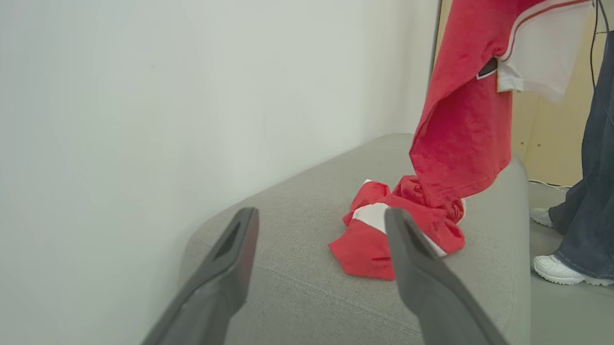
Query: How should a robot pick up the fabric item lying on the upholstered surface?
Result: It should pinch a fold of the fabric gently and lift it slowly so that it does not snag.
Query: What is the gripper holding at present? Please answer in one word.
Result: Nothing
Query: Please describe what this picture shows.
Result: The picture shows a gripper in front of a grey upholstered seat beside a white wall, with red and white fabric lying on it, more red and white fabric hanging above, and a person in dark trousers and white shoes standing at the right.
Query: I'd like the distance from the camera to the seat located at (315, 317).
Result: ~0.410 m.
